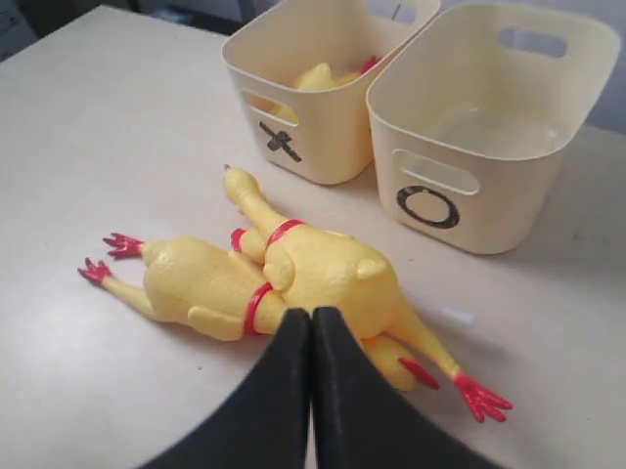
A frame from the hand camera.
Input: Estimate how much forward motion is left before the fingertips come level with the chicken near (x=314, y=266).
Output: Still 24 cm.
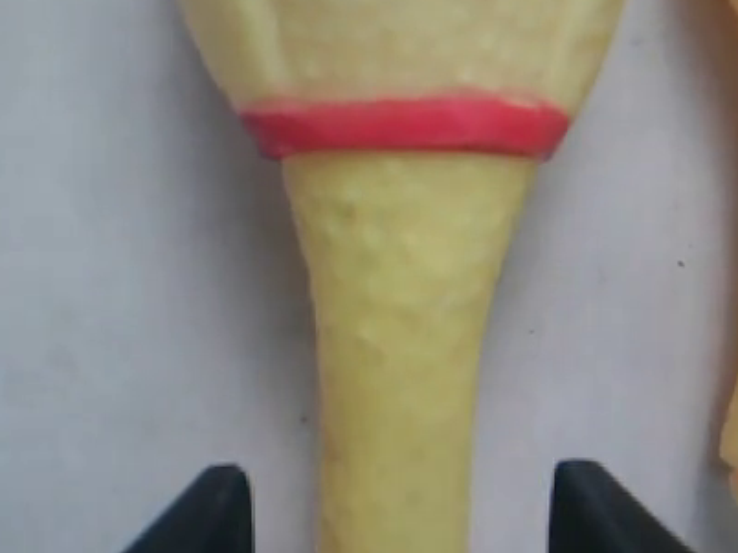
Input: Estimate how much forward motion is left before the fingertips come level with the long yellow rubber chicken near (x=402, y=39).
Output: Still 2 cm.
